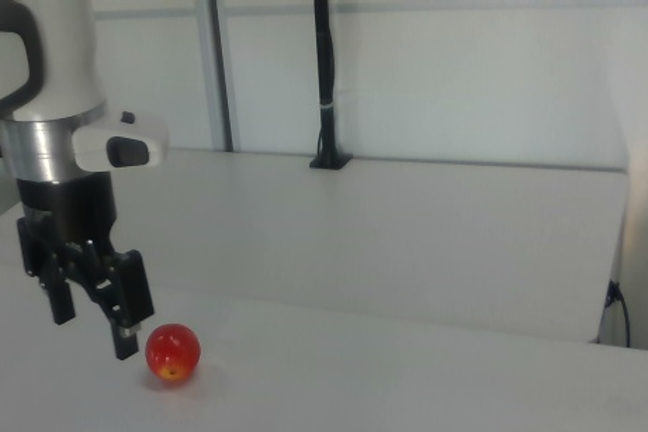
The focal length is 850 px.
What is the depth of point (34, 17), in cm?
57.9
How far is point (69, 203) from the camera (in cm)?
66.3
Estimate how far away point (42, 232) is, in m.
0.681
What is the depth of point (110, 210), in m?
0.693
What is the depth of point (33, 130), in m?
0.623
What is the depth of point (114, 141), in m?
0.638
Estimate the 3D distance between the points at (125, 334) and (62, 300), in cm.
10.0
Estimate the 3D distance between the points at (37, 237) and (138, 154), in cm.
11.2
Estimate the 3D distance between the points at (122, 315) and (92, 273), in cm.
4.5
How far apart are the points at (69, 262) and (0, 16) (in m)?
0.212
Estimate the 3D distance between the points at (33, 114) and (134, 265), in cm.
14.0
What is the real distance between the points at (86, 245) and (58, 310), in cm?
11.6
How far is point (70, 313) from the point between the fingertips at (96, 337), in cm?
4.5
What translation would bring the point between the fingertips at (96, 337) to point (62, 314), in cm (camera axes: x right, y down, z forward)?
-3.4, -2.1, 2.0
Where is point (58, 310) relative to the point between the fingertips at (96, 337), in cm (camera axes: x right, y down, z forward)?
-3.7, -2.5, 1.5
